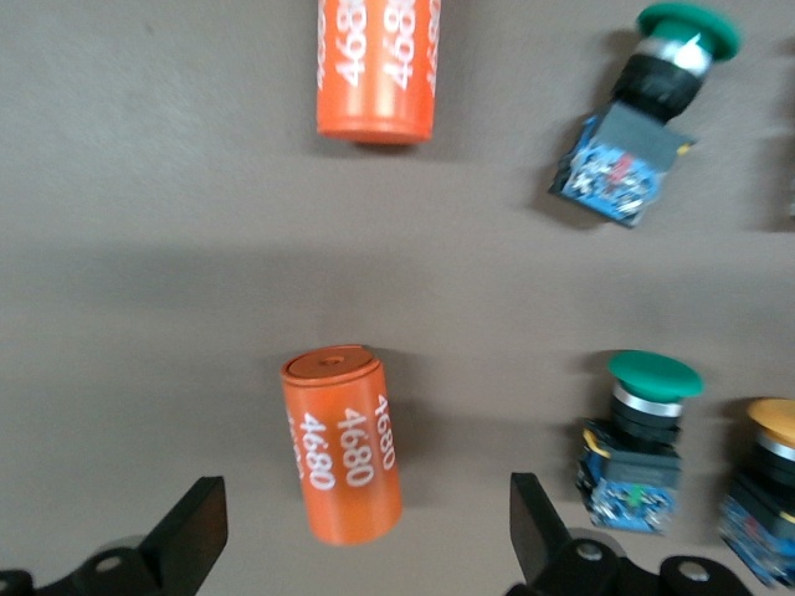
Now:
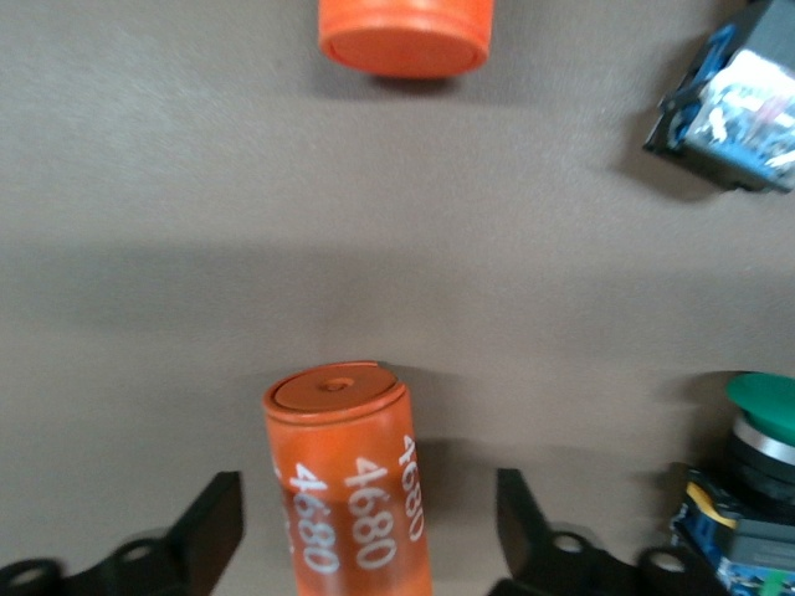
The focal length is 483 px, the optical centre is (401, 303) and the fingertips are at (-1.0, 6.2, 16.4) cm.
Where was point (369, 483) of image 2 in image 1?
[354, 426]
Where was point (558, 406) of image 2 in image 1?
[493, 377]
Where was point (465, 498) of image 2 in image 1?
[426, 444]
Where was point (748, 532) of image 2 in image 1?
[617, 459]
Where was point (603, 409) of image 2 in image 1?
[525, 378]
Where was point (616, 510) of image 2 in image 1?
[538, 453]
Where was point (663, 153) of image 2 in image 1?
[559, 197]
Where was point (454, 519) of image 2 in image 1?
[419, 460]
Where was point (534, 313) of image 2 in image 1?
[474, 309]
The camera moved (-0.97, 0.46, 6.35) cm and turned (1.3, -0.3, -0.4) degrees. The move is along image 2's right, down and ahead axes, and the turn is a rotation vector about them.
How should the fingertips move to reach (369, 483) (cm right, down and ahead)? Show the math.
Same point in image 1: (354, 426)
Lens distortion: small
Corrected for the turn = (354, 426) rotated by (-1.3, 0.3, 0.4) degrees = (355, 437)
Parallax in y = 437 - 483 = -46 px
Pixels from centre = 437 - 303 = 134 px
Depth = (focal length * move down - pixels from centre * move ahead) / parallax = (483 * 0.46 - 134 * 6.35) / (-46) = (222.18 - 850.9) / (-46) = -628.72 / (-46) = 13.7 cm
Right of the camera = (x - centre x) * depth / focal length = (369 - 401) * 13.7 / 483 = -0.9 cm
Down from the camera = (y - centre y) * depth / focal length = (483 - 303) * 13.7 / 483 = 5.1 cm
Offset = (right, down, depth) - fingertips = (-0.9, 5.1, 13.7) - (-1.0, 6.2, 16.4) = (0.1, -1.1, -2.7) cm
Is that point where the fingertips would close? maybe
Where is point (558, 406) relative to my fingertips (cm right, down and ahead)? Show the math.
Same point in image 1: (493, 377)
Lens distortion: small
Corrected for the turn = (493, 377) rotated by (-1.3, 0.3, 0.4) degrees = (495, 389)
Parallax in x = 495 - 558 = -63 px
Pixels from centre = 495 - 401 = 94 px
Depth = (focal length * move right - pixels from centre * move ahead) / parallax = (483 * (-0.97) - 94 * 6.35) / (-63) = (-468.51 - 596.9) / (-63) = -1065.41 / (-63) = 16.9 cm
Right of the camera = (x - centre x) * depth / focal length = (558 - 401) * 16.9 / 483 = 5.5 cm
Down from the camera = (y - centre y) * depth / focal length = (406 - 303) * 16.9 / 483 = 3.6 cm
Offset = (right, down, depth) - fingertips = (5.5, 3.6, 16.9) - (-1.0, 6.2, 16.4) = (6.5, -2.6, 0.5) cm
Is that point where the fingertips would close? no
